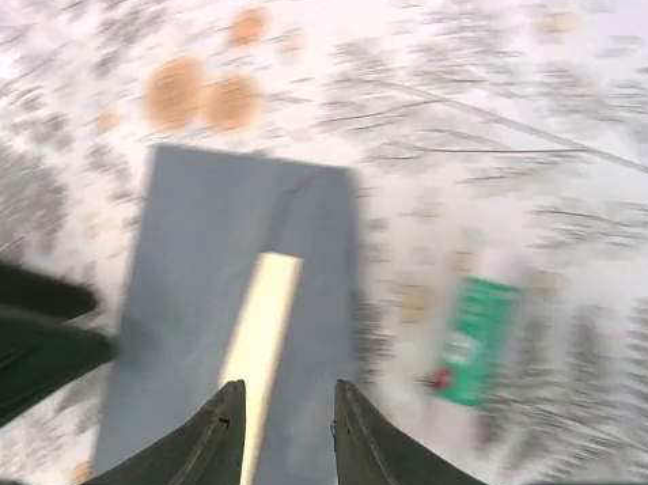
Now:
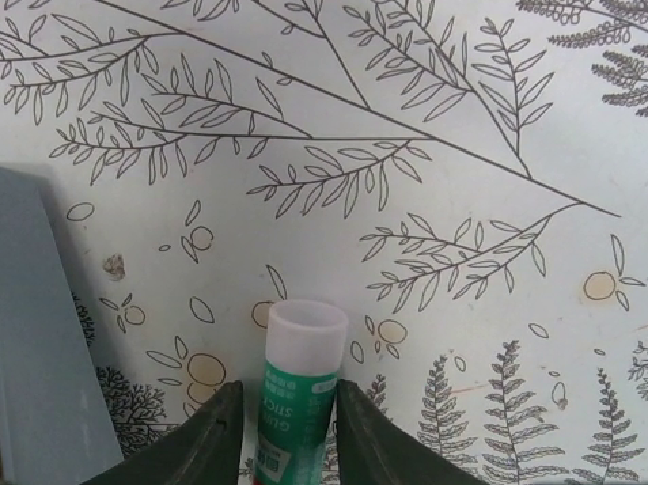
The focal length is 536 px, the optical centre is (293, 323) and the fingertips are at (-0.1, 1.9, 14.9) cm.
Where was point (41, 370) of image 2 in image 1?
[323, 284]
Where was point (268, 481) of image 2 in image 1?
[453, 365]
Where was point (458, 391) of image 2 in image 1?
[602, 336]
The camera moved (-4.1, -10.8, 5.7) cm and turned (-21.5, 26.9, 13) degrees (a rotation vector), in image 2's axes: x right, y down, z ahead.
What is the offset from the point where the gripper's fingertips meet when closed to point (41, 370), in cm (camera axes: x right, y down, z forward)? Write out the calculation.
Same point in image 1: (323, 284)
Lens distortion: small
Corrected for the turn = (323, 284) rotated by (21.5, -26.9, -13) degrees = (5, 73)
Shift in y = 73 − 370 = -297 px
Pixels from centre = 73 − 323 = -250 px
Depth = (focal length × move down − pixels from centre × move ahead) ÷ shift = (536 × (-10.8) − (-250) × 5.7) ÷ (-297) = (-5788.8 − (-1425)) ÷ (-297) = -4363.8 ÷ (-297) = 14.7 cm
Right of the camera = (x − centre x) × depth ÷ focal length = (41 − 293) × 14.7 ÷ 536 = -6.9 cm
Down from the camera = (y − centre y) × depth ÷ focal length = (370 − 323) × 14.7 ÷ 536 = 1.3 cm
From the fingertips = (right, down, depth) − fingertips = (-6.9, 1.3, 14.7) − (-0.1, 1.9, 14.9) = (-6.8, -0.6, -0.2) cm
Is that point where the fingertips would close? no
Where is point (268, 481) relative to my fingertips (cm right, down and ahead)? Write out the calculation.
Same point in image 1: (453, 365)
Lens distortion: small
Corrected for the turn = (453, 365) rotated by (21.5, -26.9, -13) degrees = (178, 149)
Shift in y = 149 − 481 = -332 px
Pixels from centre = 149 − 323 = -174 px
Depth = (focal length × move down − pixels from centre × move ahead) ÷ shift = (536 × (-10.8) − (-174) × 5.7) ÷ (-332) = (-5788.8 − (-991.8)) ÷ (-332) = -4797 ÷ (-332) = 14.4 cm
Right of the camera = (x − centre x) × depth ÷ focal length = (268 − 293) × 14.4 ÷ 536 = -0.7 cm
Down from the camera = (y − centre y) × depth ÷ focal length = (481 − 323) × 14.4 ÷ 536 = 4.2 cm
From the fingertips = (right, down, depth) − fingertips = (-0.7, 4.2, 14.4) − (-0.1, 1.9, 14.9) = (-0.6, 2.3, -0.5) cm
Is that point where the fingertips would close? maybe
